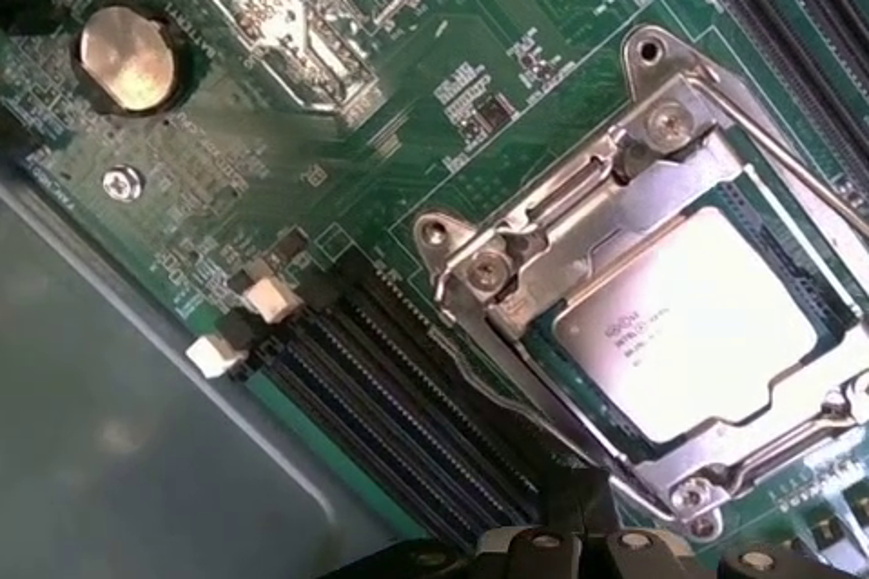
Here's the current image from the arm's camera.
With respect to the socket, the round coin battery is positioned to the left in the frame.
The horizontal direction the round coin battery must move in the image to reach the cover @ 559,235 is right.
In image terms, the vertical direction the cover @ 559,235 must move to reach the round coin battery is up.
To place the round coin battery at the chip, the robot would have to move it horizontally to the right in the image.
